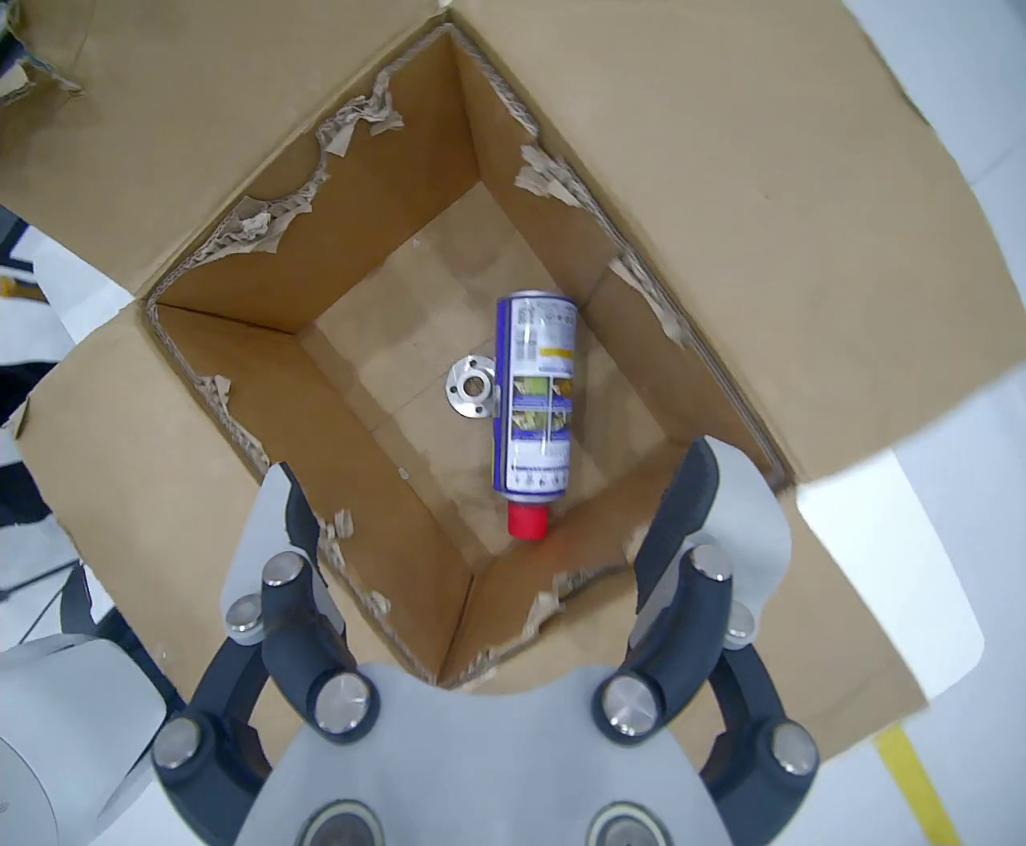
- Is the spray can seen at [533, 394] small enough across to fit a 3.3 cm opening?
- no
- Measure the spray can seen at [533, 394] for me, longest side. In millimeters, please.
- Around 197 mm, longest side.
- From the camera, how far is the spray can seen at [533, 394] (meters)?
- Around 0.29 m.
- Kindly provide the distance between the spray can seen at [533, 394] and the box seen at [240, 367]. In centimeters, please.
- Approximately 20 cm.
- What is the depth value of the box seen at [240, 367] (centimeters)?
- About 26 cm.
